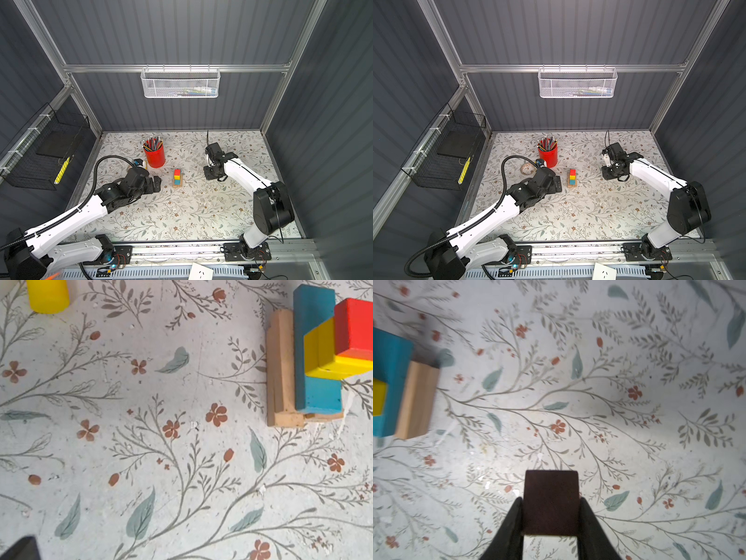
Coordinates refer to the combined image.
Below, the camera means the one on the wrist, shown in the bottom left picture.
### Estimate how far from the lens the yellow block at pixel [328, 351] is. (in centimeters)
21.7 centimeters

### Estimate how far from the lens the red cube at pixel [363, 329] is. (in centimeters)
19.6 centimeters

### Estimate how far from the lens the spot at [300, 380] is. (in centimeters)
25.1 centimeters

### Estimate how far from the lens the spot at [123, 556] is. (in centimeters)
25.8 centimeters

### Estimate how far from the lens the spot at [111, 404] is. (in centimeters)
26.5 centimeters

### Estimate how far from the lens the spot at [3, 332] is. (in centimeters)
25.7 centimeters

